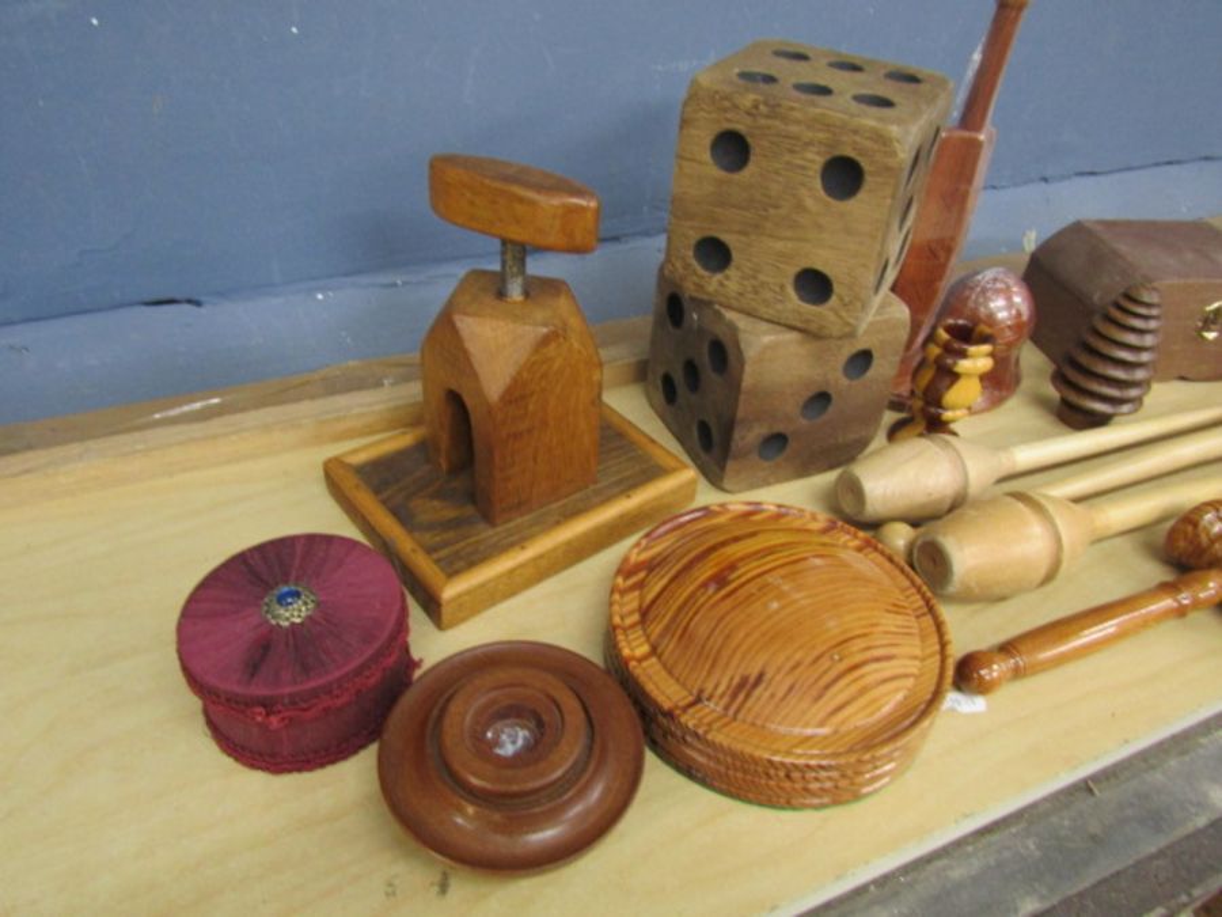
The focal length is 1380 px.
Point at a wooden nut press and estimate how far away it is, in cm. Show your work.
Pixel: (508, 416)
Endpoints: (484, 607), (528, 167)
Apparent size = sqrt((528 - 484)^2 + (607 - 167)^2) = 442 px
Physical size ≈ 17.4 cm
Distance from the camera = focal length * physical size / apparent size = 1380 * 17.4 / 442 = 54.3 cm
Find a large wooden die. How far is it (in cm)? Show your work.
Pixel: (800, 182)
Endpoints: (737, 307), (862, 57)
Apparent size = sqrt((862 - 737)^2 + (307 - 57)^2) = 280 px
Physical size ≈ 11.1 cm
Distance from the camera = focal length * physical size / apparent size = 1380 * 11.1 / 280 = 54.7 cm
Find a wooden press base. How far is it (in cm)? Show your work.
Pixel: (505, 549)
Endpoints: (361, 530), (693, 497)
Apparent size = sqrt((693 - 361)^2 + (530 - 497)^2) = 334 px
Physical size ≈ 13.5 cm
Distance from the camera = focal length * physical size / apparent size = 1380 * 13.5 / 334 = 55.8 cm
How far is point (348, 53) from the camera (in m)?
0.618
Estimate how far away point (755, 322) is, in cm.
56.9
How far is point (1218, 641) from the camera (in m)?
0.559
